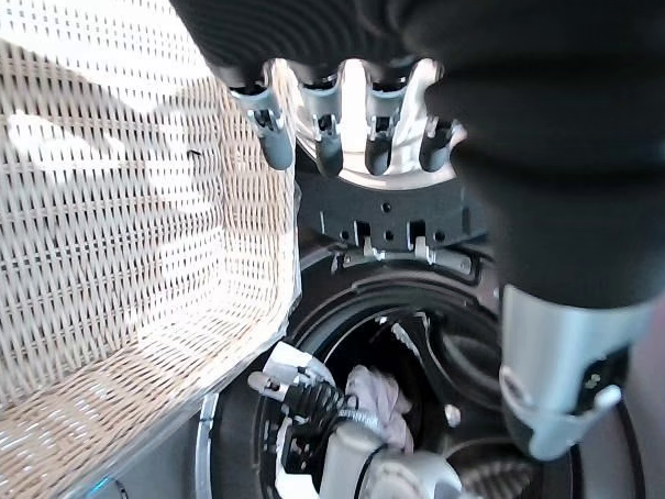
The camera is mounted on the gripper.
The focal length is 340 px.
Operator: Give me the depth of point (233, 218). No need to be exact.
Robot: The distance from the camera to point (233, 218) comes out to 13 inches.
Operator: Distance between point (463, 401) and point (575, 364) please
No need to be exact.
Robot: The distance of point (463, 401) from point (575, 364) is about 29 inches.
Operator: Give me the direct distance from point (93, 257) to point (655, 93). No need to be exact.
Robot: Point (655, 93) lies at a distance from point (93, 257) of about 11 inches.
Operator: Depth to point (575, 364), please. No need to be exact.
Robot: The distance from the camera to point (575, 364) is 3 inches.
Operator: camera to point (611, 370) distance pls
No need to be exact.
Robot: The camera depth at point (611, 370) is 3 inches.
Operator: how far is it point (233, 218) to point (112, 342)
No need to be exact.
Robot: The 3D distance between point (233, 218) and point (112, 342) comes to 6 inches.
Operator: I need to know: is point (655, 93) nearer the camera than point (93, 257) is?
Robot: yes
